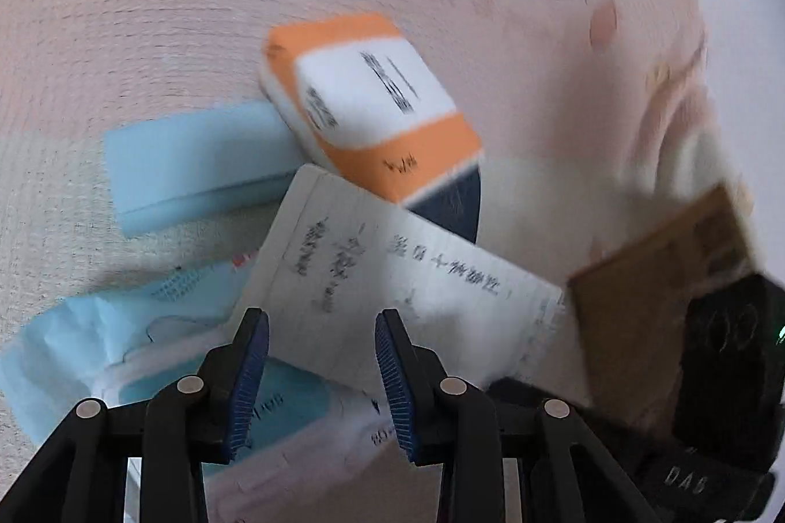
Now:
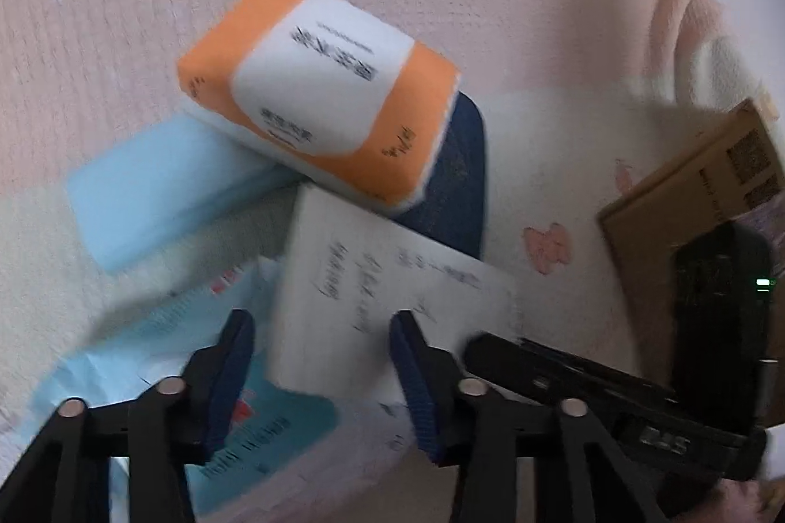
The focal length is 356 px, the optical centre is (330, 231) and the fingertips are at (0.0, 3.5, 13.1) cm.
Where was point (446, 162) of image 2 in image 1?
[445, 197]
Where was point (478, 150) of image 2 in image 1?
[473, 198]
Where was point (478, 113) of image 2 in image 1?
[477, 169]
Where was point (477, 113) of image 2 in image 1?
[477, 168]
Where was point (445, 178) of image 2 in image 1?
[441, 210]
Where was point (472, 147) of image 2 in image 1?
[469, 194]
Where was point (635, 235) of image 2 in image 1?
[602, 297]
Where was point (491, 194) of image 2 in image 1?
[478, 238]
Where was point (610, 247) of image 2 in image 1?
[577, 307]
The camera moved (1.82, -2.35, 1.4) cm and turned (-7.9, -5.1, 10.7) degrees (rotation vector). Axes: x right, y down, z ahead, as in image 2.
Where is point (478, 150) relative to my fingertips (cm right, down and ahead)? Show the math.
Match in image 1: (473, 198)
Lens distortion: small
Without the rotation = (473, 198) rotated by (7.9, 5.1, -10.7) degrees = (502, 114)
Disparity in y = 114 − 150 = -36 px
Pixels from centre = 114 − 231 = -117 px
Depth = (focal length × move down − pixels from centre × move ahead) / disparity = (356 × (-2.35) − (-117) × 1.4) / (-36) = (-836.6 − (-163.8)) / (-36) = -672.8 / (-36) = 18.7 cm
Right of the camera ≈ 8.4 cm
Down from the camera ≈ -4.7 cm
Offset = (right, down, depth) − fingertips = (8.4, -4.7, 18.7) − (0.0, 3.5, 13.1) = (8.4, -8.2, 5.6) cm
Is that point where the fingertips would close? no
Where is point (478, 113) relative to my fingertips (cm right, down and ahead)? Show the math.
Match in image 1: (477, 169)
Lens distortion: too large to triangulate
Depth ≈ 19.7 cm
Right of the camera ≈ 9.1 cm
Down from the camera ≈ -7.3 cm
Offset = (right, down, depth) − fingertips = (9.1, -7.3, 19.7) − (0.0, 3.5, 13.1) = (9.1, -10.8, 6.6) cm
Is that point where the fingertips would close? no
